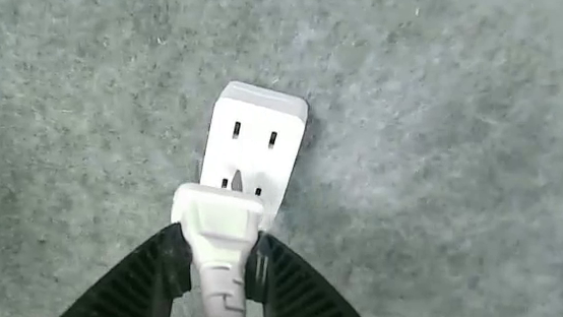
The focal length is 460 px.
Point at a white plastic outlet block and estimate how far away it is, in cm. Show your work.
Pixel: (256, 130)
Endpoints: (208, 143), (293, 167)
Size in the image = √((293 − 208)² + (167 − 143)²) = 88 px
Real size ≈ 3.0 cm
Distance = focal length × real size ÷ size in the image = 460 × 3.0 ÷ 88 = 15.7 cm
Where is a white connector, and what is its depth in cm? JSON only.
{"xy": [219, 217], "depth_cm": 12.6}
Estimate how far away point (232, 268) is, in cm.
11.9
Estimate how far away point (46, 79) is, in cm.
17.1
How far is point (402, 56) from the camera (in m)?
0.145
